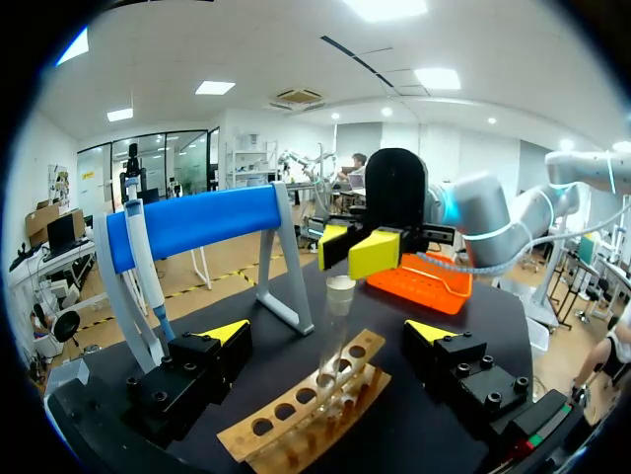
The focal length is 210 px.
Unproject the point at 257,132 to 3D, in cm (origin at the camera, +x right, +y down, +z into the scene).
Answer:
(-164.2, -276.8, 438.5)

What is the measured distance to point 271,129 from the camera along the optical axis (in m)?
4.62

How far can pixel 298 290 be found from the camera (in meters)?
0.36

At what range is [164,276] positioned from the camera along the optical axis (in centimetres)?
184.2

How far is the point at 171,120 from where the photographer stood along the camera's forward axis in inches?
138.96

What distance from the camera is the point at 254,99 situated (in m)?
3.37

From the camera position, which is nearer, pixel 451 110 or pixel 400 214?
pixel 400 214

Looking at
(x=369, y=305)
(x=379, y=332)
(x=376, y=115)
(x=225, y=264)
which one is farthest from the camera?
(x=376, y=115)

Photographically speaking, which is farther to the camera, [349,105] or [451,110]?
[349,105]

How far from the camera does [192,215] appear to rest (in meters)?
0.23

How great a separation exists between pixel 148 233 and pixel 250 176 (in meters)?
4.78

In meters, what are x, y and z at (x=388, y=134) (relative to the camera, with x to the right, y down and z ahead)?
(1.733, -3.029, 4.931)

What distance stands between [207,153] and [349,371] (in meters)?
6.24

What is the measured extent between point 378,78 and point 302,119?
3.28 metres

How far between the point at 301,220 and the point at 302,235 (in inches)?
43.84

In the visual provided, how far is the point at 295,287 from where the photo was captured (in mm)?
357

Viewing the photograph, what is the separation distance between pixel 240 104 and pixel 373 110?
9.841 ft

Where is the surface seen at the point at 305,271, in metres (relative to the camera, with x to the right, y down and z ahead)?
(-0.059, 0.073, 0.611)

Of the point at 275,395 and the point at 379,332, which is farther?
the point at 379,332

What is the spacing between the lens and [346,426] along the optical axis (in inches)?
7.54

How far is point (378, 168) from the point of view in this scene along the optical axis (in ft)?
0.67

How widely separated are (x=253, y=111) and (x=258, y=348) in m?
5.35

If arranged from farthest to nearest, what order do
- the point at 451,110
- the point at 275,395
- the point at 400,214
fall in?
1. the point at 451,110
2. the point at 275,395
3. the point at 400,214
